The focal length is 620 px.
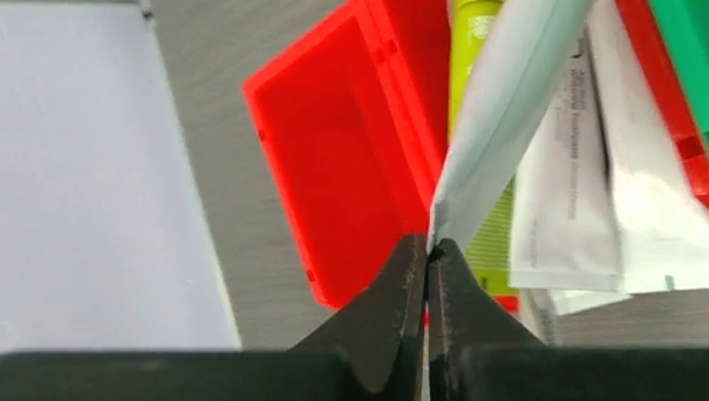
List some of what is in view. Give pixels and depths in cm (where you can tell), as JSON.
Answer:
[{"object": "red bin", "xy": [340, 131], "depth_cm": 39.8}, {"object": "whitish tube", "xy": [523, 40]}, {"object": "yellow-green tube", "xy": [476, 3], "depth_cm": 26.7}]

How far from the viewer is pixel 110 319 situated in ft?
2.018

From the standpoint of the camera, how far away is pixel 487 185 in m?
0.147

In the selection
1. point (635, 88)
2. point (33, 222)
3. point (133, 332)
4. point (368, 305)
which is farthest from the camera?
point (133, 332)

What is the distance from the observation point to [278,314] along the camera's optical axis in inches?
21.91

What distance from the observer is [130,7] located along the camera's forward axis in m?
0.635

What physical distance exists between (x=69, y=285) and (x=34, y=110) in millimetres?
162

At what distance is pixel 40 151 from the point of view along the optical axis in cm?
59.5

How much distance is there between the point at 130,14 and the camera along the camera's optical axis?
63.7cm

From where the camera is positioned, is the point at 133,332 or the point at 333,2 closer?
the point at 333,2

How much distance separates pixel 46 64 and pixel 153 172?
0.447 feet

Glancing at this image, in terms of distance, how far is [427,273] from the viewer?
11.7 centimetres

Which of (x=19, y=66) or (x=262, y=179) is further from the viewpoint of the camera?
(x=19, y=66)

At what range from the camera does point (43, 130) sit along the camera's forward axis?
23.53 inches

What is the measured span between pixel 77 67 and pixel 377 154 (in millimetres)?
365

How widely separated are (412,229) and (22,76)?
0.407 metres

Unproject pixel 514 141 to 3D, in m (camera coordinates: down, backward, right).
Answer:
(-0.015, -0.152, 0.041)

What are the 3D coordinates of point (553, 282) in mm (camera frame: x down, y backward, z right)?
(34, -247, 82)
